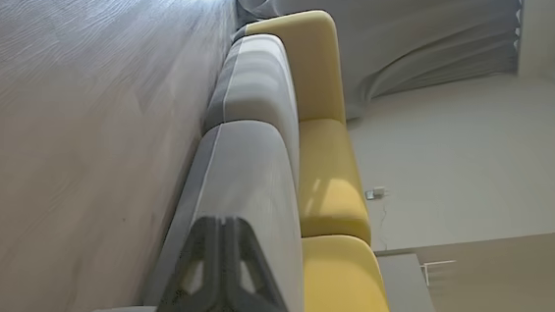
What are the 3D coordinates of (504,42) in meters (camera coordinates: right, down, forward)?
(1.699, -0.855, 3.807)

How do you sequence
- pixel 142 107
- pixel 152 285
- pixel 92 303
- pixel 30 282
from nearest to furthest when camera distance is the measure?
pixel 30 282
pixel 92 303
pixel 152 285
pixel 142 107

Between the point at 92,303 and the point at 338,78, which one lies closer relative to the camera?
the point at 92,303

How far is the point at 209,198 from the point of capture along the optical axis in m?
1.368

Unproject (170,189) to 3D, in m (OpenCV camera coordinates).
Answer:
(-0.338, 0.106, 1.489)

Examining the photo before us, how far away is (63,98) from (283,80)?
1.443m

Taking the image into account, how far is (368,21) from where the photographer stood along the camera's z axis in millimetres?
3604

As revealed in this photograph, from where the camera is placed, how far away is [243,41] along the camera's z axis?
2675 millimetres

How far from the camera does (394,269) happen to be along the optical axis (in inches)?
88.96

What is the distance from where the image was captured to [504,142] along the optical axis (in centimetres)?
311.1

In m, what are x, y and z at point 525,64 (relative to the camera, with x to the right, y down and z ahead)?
(1.891, -0.705, 3.885)

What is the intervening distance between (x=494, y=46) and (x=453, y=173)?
1.452m

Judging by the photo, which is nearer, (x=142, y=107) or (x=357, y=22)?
(x=142, y=107)

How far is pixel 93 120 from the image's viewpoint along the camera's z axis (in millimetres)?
1046

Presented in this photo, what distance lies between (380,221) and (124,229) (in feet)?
5.614

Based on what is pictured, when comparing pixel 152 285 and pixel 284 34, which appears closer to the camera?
pixel 152 285

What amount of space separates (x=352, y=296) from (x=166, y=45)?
1.102m

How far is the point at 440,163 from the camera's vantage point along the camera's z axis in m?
2.991

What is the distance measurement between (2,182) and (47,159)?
142mm

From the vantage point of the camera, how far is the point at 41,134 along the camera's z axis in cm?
84.0

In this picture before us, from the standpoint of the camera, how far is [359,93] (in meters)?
3.763

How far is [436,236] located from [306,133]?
908mm

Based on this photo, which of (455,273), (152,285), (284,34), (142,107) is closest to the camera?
(152,285)
